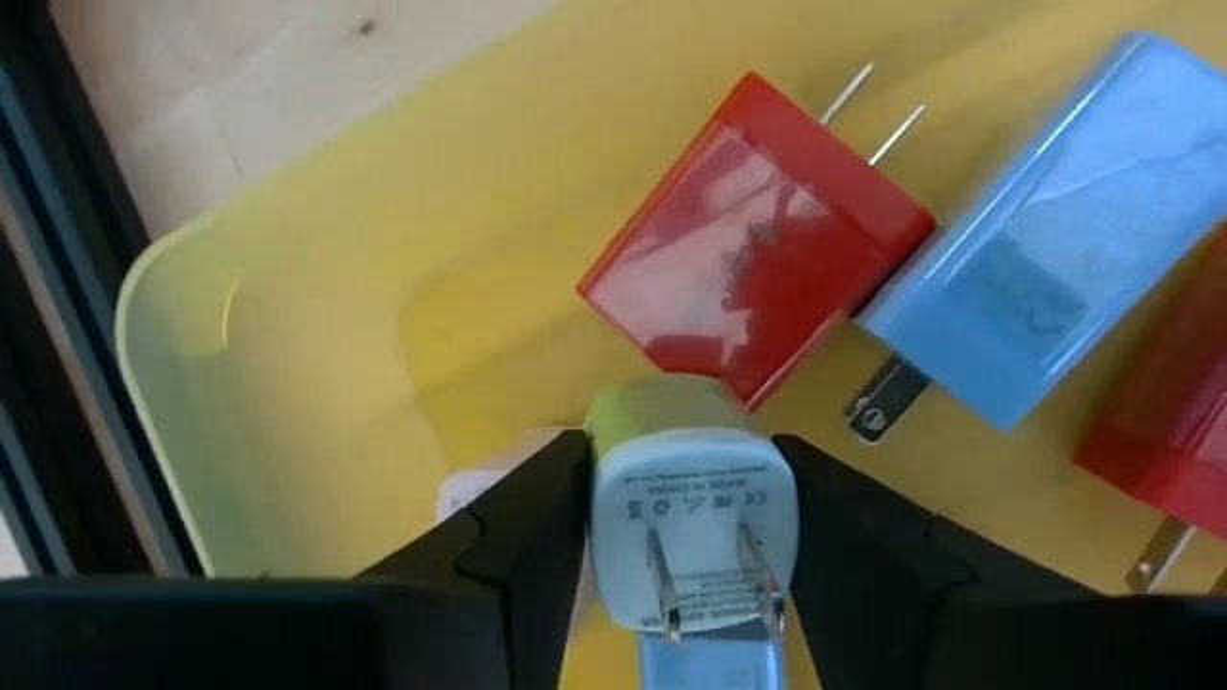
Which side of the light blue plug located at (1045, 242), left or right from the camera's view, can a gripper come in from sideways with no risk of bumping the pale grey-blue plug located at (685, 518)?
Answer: right
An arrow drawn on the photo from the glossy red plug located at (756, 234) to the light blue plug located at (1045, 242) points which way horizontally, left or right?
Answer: right
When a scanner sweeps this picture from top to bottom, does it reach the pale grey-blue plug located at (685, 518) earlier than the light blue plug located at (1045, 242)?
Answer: no
